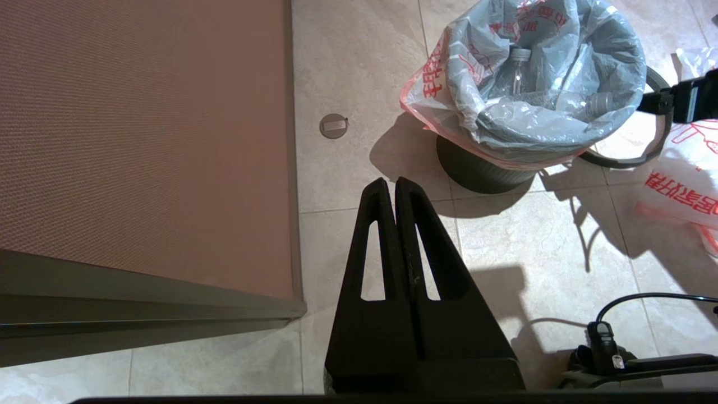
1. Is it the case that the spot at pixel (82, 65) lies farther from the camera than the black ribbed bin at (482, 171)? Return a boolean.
False
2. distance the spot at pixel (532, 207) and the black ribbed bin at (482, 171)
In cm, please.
15.2 cm
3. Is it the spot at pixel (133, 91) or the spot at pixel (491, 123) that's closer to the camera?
The spot at pixel (133, 91)
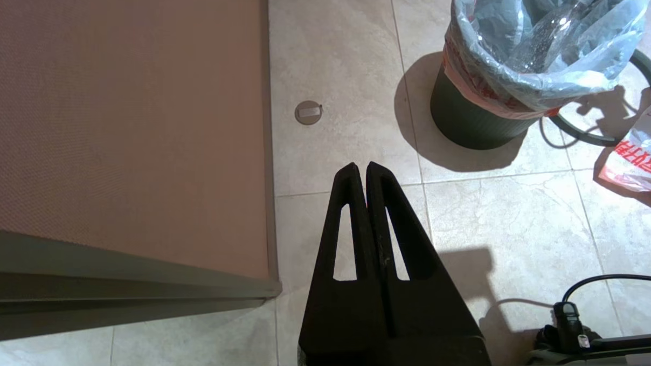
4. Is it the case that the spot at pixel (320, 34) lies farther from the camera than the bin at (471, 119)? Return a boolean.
True
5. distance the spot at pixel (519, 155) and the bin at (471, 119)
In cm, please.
17.3 cm
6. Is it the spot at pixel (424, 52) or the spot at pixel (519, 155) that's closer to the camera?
The spot at pixel (519, 155)
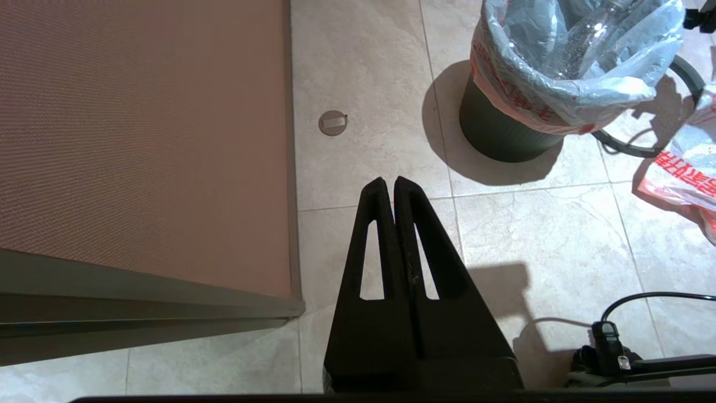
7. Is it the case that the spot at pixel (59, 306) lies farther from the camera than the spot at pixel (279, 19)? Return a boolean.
False
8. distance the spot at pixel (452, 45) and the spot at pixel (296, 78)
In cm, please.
36.8 cm
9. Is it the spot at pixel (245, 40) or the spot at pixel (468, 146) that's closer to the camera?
The spot at pixel (245, 40)
